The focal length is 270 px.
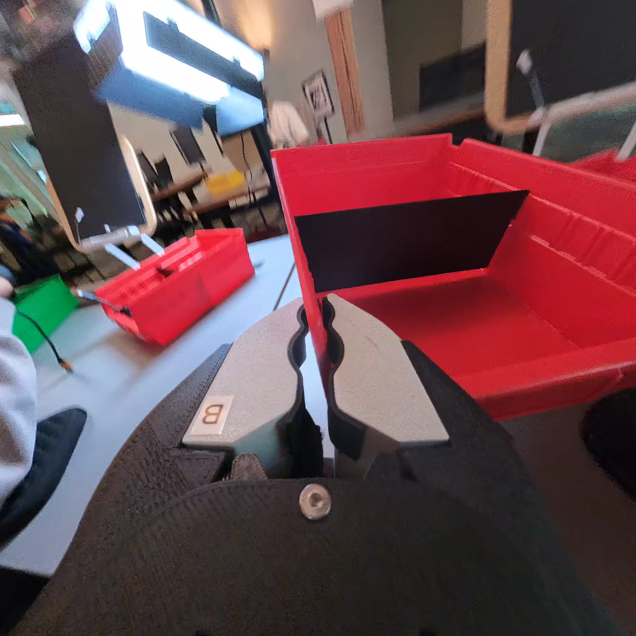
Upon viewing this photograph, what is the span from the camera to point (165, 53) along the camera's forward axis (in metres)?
0.411

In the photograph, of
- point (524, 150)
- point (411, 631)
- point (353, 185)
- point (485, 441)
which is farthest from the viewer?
point (524, 150)

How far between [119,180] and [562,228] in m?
0.897

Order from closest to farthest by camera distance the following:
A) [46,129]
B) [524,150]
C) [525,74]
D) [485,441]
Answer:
[485,441]
[525,74]
[46,129]
[524,150]

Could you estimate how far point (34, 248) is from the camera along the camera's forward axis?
3.038 meters

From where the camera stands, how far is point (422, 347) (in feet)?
0.692

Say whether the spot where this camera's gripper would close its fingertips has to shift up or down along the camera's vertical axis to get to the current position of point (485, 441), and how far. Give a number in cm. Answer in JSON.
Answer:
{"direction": "down", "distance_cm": 3.5}

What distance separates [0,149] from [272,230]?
15.995 feet

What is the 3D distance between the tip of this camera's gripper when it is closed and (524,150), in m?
2.347

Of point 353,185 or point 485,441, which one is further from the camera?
point 353,185

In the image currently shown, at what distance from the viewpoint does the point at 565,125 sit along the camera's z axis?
3.144m

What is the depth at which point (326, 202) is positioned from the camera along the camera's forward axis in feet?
1.075

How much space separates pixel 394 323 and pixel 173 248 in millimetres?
657

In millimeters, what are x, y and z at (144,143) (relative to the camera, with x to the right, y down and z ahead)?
(-2889, -2905, 4445)

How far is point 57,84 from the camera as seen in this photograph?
65.9 centimetres

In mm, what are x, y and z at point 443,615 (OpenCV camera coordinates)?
(17, 41, 37)

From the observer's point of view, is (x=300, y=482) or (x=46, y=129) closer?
(x=300, y=482)

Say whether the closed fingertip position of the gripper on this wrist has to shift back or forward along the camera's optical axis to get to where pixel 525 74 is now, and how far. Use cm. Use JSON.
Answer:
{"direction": "forward", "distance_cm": 26.3}

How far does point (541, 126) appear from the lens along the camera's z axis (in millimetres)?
440

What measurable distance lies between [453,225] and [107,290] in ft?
2.261

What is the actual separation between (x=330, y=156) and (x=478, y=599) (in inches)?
13.52

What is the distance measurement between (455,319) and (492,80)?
0.471 meters

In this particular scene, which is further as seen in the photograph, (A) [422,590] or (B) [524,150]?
(B) [524,150]

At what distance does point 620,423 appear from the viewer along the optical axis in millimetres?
207

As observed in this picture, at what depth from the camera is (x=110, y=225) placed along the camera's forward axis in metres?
0.736

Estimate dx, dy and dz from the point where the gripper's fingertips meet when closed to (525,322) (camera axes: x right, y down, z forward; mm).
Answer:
(172, 8, 63)

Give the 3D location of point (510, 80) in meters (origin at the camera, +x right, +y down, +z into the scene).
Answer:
(0.308, -0.380, 0.428)
